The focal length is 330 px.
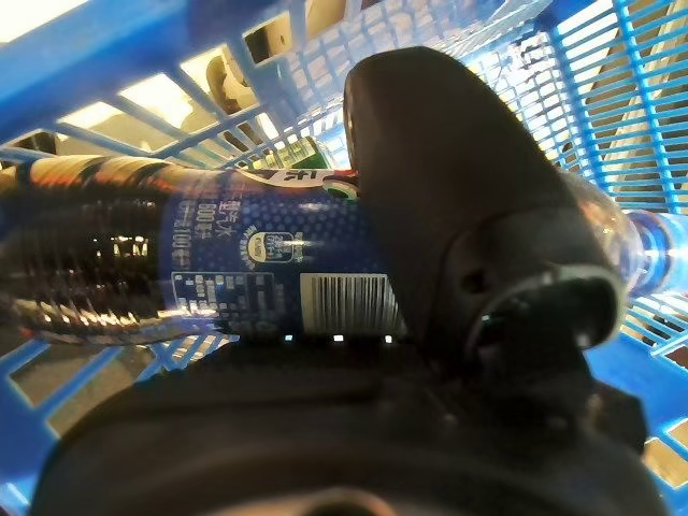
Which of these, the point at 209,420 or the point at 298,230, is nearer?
the point at 209,420

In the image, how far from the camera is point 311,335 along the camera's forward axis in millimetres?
78

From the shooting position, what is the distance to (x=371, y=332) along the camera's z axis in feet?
0.25

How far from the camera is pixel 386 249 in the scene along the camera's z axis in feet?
0.22

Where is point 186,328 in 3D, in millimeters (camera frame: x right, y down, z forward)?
(-37, 19, 79)

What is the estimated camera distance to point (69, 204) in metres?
0.07

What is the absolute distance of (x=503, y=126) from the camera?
60mm

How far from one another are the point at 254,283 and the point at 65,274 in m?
0.04

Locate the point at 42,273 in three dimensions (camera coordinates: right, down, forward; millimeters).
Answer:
(-67, 5, 73)

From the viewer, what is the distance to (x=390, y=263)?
0.07 meters

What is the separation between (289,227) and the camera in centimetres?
7.2

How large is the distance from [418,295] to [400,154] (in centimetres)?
2.7

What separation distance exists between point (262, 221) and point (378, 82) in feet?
0.13

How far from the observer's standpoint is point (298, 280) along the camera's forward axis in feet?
0.24

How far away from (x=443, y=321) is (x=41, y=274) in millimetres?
87

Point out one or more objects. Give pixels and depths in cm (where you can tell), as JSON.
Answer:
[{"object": "blue mesh wall", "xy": [656, 103]}, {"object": "blue label", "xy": [258, 275], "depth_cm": 7.2}]
